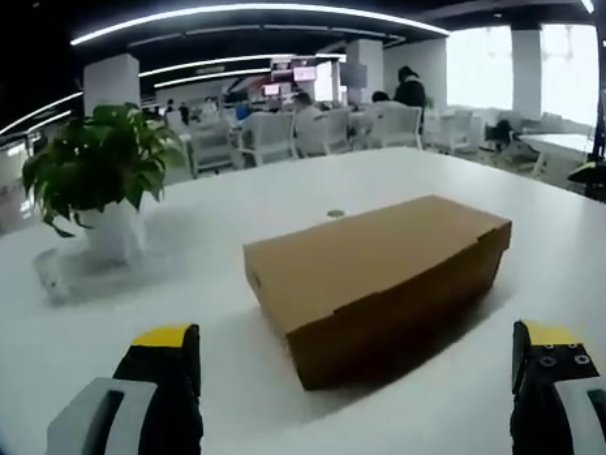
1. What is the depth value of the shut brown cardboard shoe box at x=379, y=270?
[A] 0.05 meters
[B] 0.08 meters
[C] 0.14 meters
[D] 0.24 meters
[D] 0.24 meters
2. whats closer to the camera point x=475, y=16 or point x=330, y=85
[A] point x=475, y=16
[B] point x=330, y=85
[A] point x=475, y=16
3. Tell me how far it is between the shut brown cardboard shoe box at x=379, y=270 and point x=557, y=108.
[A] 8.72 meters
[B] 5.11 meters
[B] 5.11 meters
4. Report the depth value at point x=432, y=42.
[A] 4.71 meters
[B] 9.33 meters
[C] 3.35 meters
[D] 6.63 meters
[A] 4.71 meters
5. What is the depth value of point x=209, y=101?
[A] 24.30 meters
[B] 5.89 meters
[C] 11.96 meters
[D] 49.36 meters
[B] 5.89 meters
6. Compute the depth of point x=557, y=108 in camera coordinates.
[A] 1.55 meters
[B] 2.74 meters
[B] 2.74 meters
